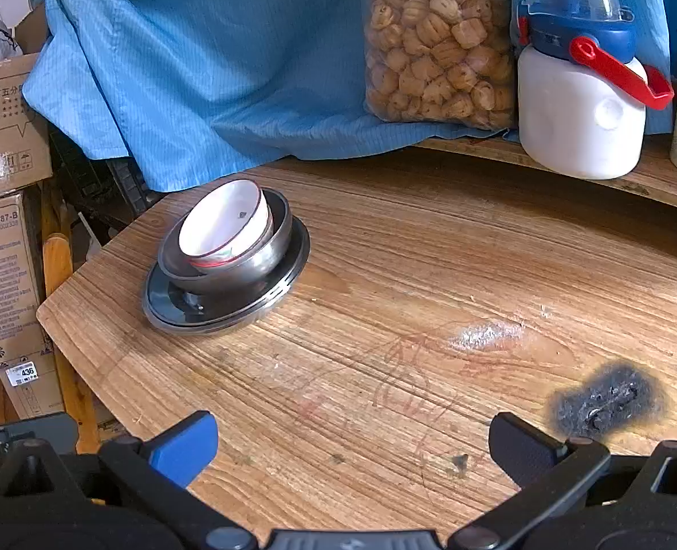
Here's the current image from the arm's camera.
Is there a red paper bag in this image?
No.
distance from camera to the white jug at 583,110?
25.6 cm.
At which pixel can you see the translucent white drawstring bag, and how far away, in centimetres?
I can't answer that: there isn't a translucent white drawstring bag in the photo.
Is the spot at pixel 529,74 set back farther from the camera than the spot at pixel 241,504?
Yes.
Depth to the spot at pixel 392,113, please.
42.2 cm.
